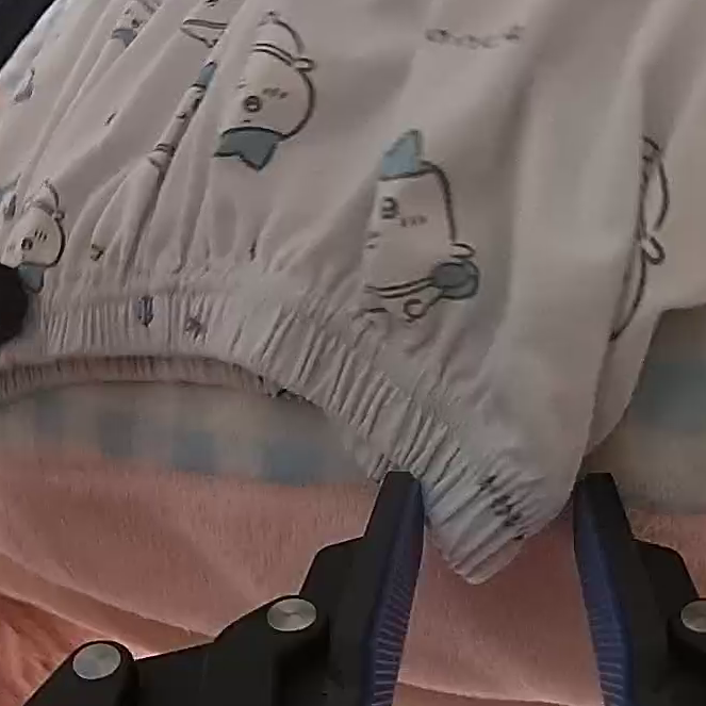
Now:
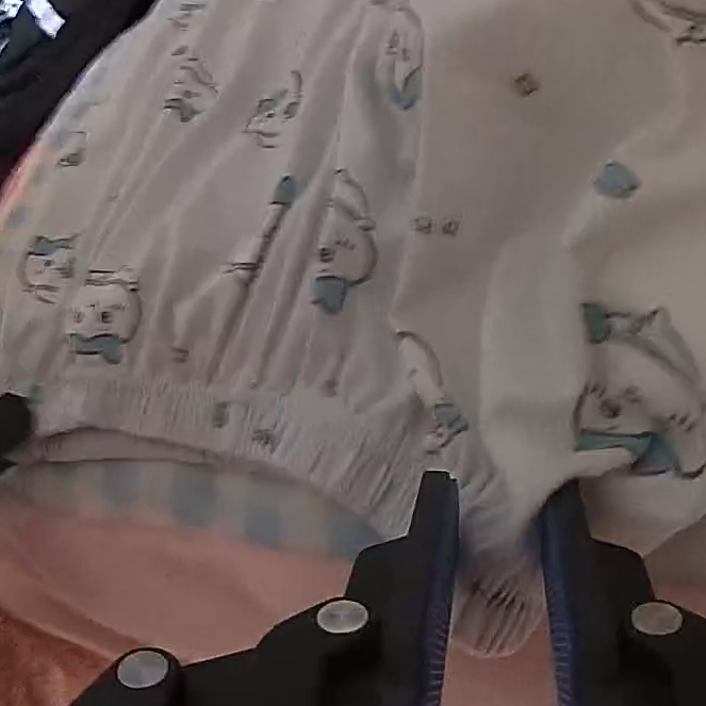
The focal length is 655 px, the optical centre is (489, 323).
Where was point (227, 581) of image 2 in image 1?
[160, 521]
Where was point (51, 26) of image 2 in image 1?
out of view
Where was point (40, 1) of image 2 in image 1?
out of view
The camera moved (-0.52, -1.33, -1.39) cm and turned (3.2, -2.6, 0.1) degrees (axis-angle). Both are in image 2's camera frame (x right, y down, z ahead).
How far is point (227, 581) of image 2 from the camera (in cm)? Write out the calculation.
Same point in image 1: (160, 521)
Lens distortion: too large to triangulate
Depth by eye ≈ 16.9 cm
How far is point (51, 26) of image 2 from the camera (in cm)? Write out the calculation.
Same point in image 1: out of view, so can't triangulate
Depth by eye ≈ 41.1 cm
